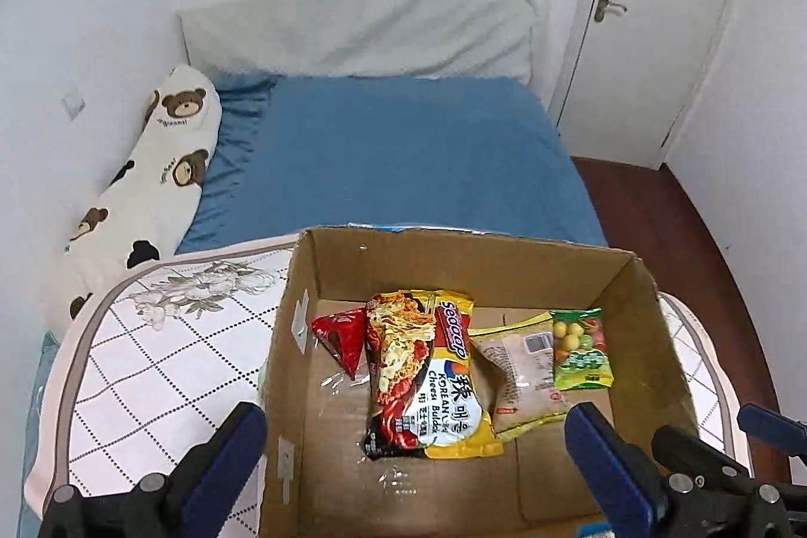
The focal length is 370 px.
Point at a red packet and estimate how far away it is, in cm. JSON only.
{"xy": [342, 338], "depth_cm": 31.9}
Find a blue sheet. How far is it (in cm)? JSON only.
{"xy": [405, 161], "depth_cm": 99.1}
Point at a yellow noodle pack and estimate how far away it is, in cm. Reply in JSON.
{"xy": [429, 376], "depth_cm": 30.3}
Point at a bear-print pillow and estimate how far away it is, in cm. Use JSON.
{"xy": [142, 185], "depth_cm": 81.5}
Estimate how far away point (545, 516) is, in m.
0.275
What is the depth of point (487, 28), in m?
1.143
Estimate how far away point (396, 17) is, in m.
1.093
